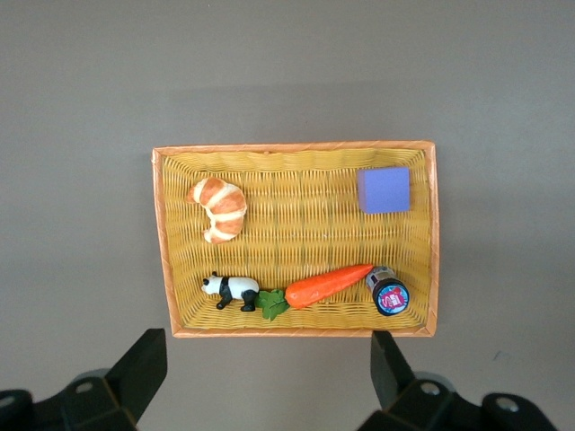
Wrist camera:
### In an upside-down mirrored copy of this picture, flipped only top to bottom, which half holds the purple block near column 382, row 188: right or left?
right

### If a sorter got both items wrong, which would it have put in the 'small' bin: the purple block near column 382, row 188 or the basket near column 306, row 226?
the basket

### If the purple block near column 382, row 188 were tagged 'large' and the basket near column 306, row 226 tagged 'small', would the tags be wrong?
yes

